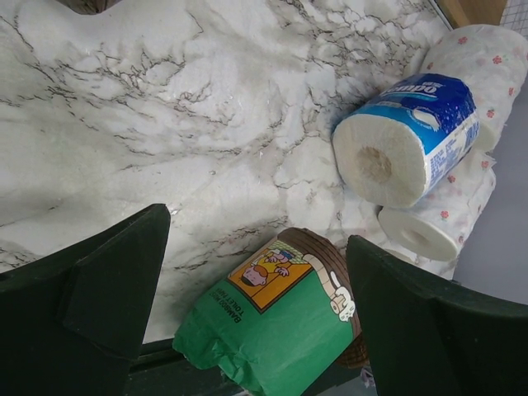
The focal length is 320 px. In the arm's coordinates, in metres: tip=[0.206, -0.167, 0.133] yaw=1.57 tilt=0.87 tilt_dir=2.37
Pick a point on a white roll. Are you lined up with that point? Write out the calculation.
White roll: at (433, 228)
Going straight down, the gripper lands at: (152, 191)
Offset right in the image ≈ 0.292 m
Offset up in the image ≈ -0.078 m
Image right, in the arm's axes = (cos(yaw), sin(yaw)) = (cos(1.57), sin(1.57)) = (0.001, 1.000)
Image up, in the arm's axes = (-sin(yaw), cos(yaw)) = (-1.000, 0.001)
Move = offset right · image right + offset up · image up = 0.292 · (0.001, 1.000) + (-0.078) · (-1.000, 0.001) = (0.078, 0.292) m
Goal = tip + move = (0.206, -0.167) + (0.078, 0.292) = (0.284, 0.125) m
Length of the move = √(0.078² + 0.292²) = 0.302 m
Lined up (within 0.02 m)? 0.302 ≥ 0.02, so no
